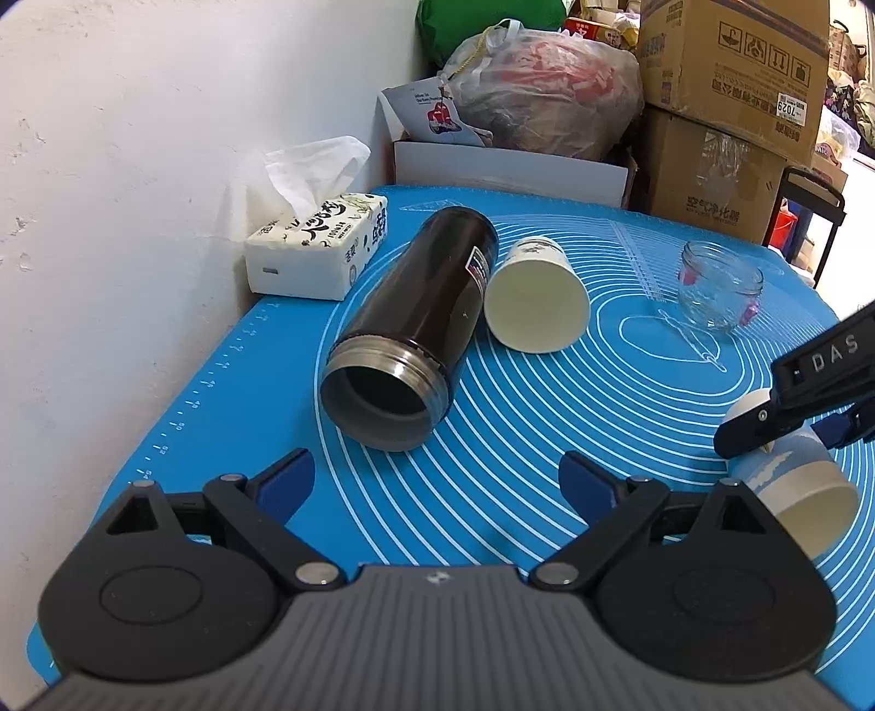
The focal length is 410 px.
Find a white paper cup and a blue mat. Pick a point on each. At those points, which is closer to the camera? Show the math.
White paper cup: pixel (536, 301), depth ≈ 25.2 cm
Blue mat: pixel (520, 438), depth ≈ 21.6 cm
Depths: 21.6 < 25.2
Closer to the camera: blue mat
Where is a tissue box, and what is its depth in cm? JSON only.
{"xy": [318, 246], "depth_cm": 29.0}
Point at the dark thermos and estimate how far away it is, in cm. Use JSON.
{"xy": [410, 334], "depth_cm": 18.5}
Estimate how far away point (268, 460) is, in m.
0.198
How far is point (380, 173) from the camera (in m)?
0.603
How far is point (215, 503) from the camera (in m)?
0.079
